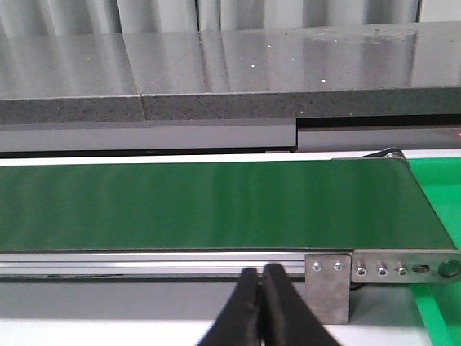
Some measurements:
The span of the metal bracket seen at (327, 271) from edge to edge is 3.3 centimetres.
As far as I can tell, the metal bracket seen at (327, 271) is 29.6 centimetres from the camera.
